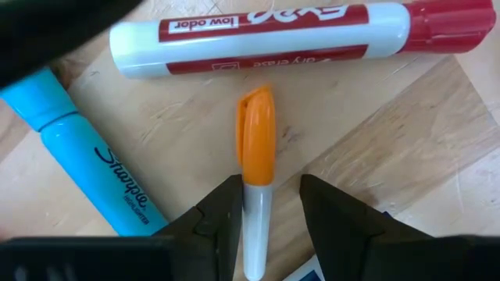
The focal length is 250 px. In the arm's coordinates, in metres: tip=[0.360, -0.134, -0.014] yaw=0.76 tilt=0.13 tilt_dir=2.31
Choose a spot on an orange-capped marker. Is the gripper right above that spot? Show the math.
Orange-capped marker: at (256, 156)
Going straight down, the gripper lands at: (274, 187)
Offset right in the image ≈ -0.008 m
Offset up in the image ≈ 0.019 m
Image right, in the arm's axes = (cos(yaw), sin(yaw)) = (cos(0.76), sin(0.76)) = (0.725, 0.689)
Image up, in the arm's axes = (-sin(yaw), cos(yaw)) = (-0.689, 0.725)
Move = offset right · image right + offset up · image up = -0.008 · (0.725, 0.689) + 0.019 · (-0.689, 0.725) = (-0.019, 0.008) m
New position = tip + move = (0.360, -0.134) + (-0.019, 0.008) = (0.341, -0.126) m
Length of the move = √((-0.019)² + 0.008²) = 0.021 m
Lined up (within 0.02 m)? 0.021 ≥ 0.02, so no
